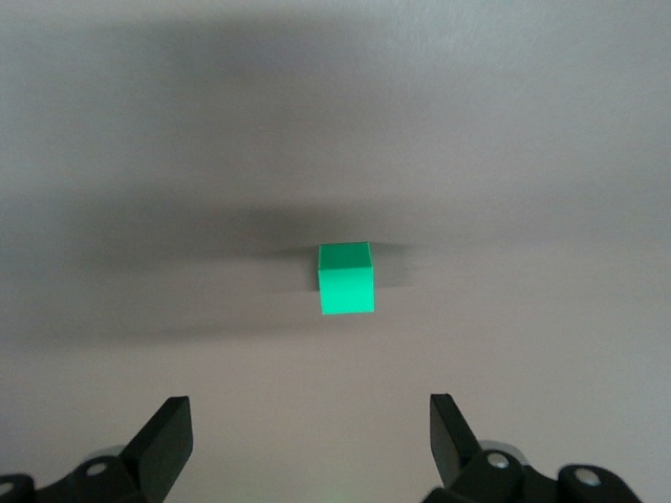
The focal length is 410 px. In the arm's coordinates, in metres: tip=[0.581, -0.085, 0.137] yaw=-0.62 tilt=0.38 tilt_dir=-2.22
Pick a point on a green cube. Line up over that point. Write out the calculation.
Green cube: pixel (346, 262)
Where the gripper would land: (319, 277)
Offset right in the picture ~ 0.016 m
Offset up in the picture ~ 0.005 m
Picture right, in the arm's axes = (cos(yaw), sin(yaw)) = (cos(-0.62), sin(-0.62)) = (0.814, -0.581)
Picture up, in the arm's axes = (-sin(yaw), cos(yaw)) = (0.581, 0.814)
Move = offset right * picture right + offset up * picture up = 0.016 * (0.814, -0.581) + 0.005 * (0.581, 0.814) = (0.016, -0.005) m
New position = tip + move = (0.581, -0.085) + (0.016, -0.005) = (0.597, -0.090) m
Length of the move = sqrt(0.016**2 + (-0.005)**2) = 0.017 m
Lined up already (within 0.02 m)? 0.017 < 0.02, so yes
